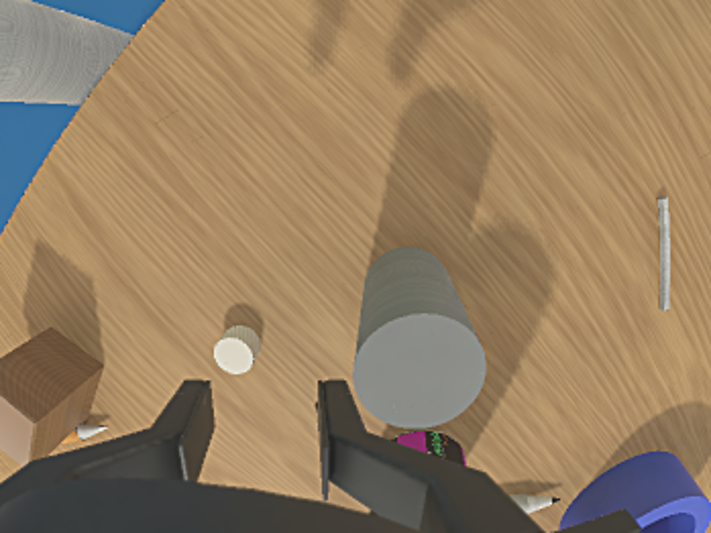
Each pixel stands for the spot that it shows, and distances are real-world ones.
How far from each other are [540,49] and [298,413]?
224 millimetres

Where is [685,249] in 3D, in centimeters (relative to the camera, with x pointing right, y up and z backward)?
(18.3, 0.5, -19.5)

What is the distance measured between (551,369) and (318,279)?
0.134m

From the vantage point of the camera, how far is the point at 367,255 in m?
0.205

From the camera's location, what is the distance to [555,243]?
199 mm

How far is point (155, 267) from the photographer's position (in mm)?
214

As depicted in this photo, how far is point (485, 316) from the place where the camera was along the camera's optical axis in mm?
211

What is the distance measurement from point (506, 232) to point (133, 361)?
8.53 inches

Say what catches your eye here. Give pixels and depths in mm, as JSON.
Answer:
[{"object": "cap", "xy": [237, 348], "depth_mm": 207}, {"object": "block", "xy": [37, 395], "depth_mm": 182}, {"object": "cylinder", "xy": [414, 342], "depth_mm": 129}]

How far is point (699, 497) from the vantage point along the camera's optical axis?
187 millimetres

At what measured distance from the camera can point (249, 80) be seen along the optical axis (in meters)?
0.184

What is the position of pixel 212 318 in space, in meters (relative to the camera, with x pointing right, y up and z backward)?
(-0.074, -0.028, -0.220)

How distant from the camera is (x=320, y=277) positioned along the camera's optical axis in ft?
0.688

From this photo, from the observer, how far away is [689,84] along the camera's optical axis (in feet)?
0.560

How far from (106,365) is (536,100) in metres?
0.279

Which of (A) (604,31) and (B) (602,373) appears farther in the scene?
(B) (602,373)
